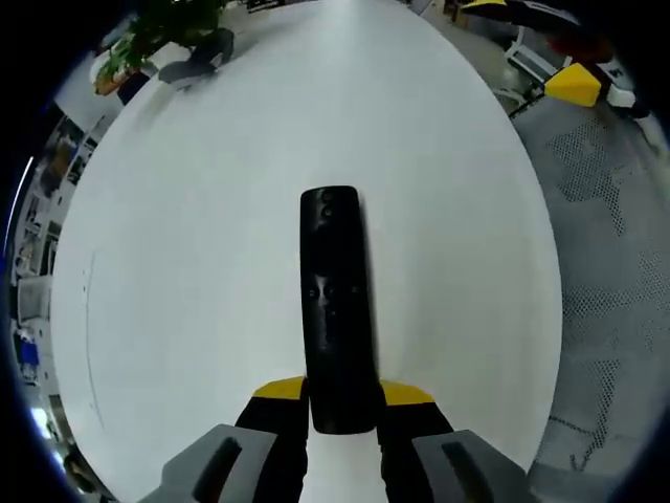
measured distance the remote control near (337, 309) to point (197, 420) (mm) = 164
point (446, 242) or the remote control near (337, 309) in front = remote control near (337, 309)
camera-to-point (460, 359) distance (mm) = 125
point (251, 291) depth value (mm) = 142
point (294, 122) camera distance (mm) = 173
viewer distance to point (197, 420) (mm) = 123
